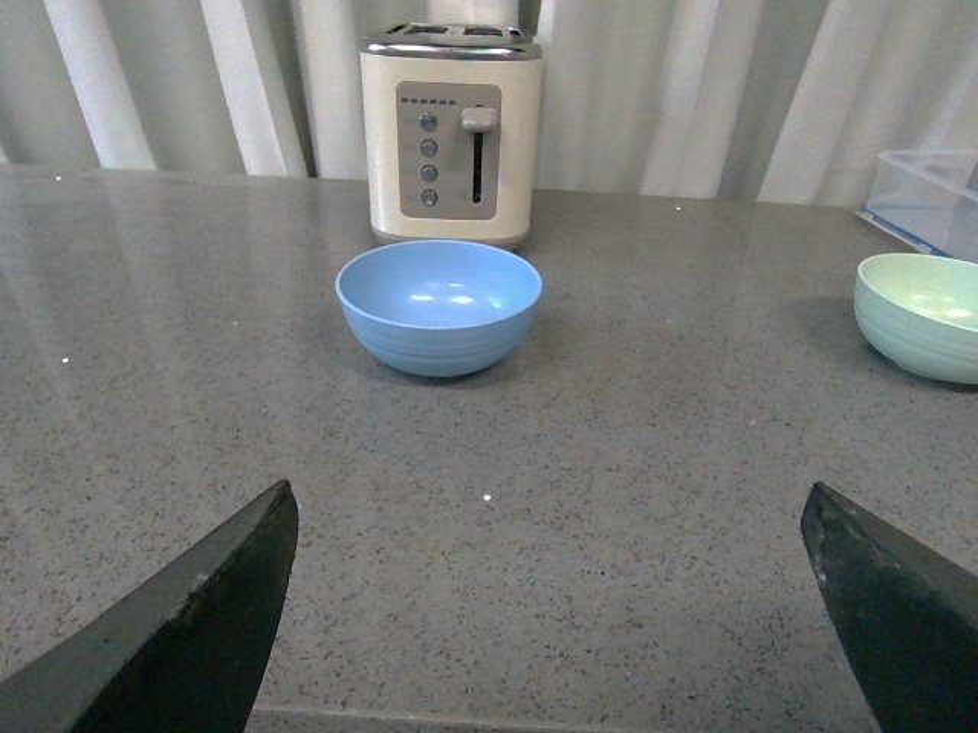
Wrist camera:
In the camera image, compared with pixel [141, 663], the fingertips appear higher.
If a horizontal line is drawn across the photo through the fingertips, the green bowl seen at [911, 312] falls above it.
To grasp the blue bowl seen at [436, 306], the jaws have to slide left.
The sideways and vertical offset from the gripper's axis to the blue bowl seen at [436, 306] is 49 mm to the left and 121 mm down.
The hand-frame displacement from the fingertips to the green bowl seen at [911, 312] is 274 mm to the right, 96 mm down and 293 mm forward.
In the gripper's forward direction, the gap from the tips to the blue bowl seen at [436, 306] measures 360 mm.
